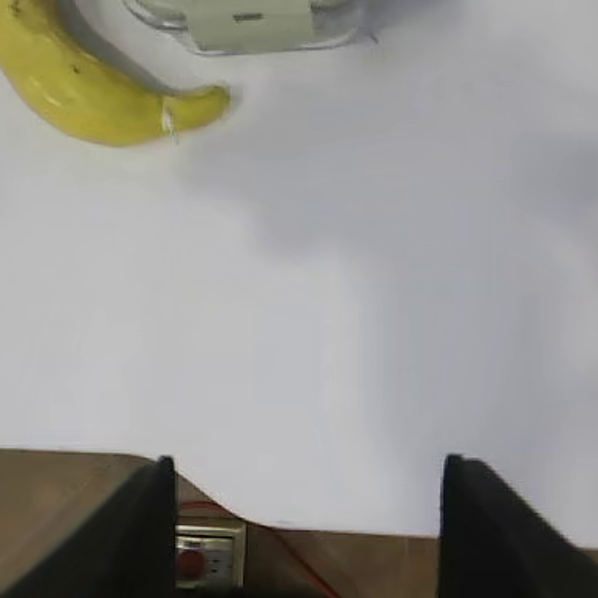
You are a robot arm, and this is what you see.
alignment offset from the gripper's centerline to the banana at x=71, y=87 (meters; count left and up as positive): +0.09, +0.04
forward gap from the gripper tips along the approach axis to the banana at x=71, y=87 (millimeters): 227
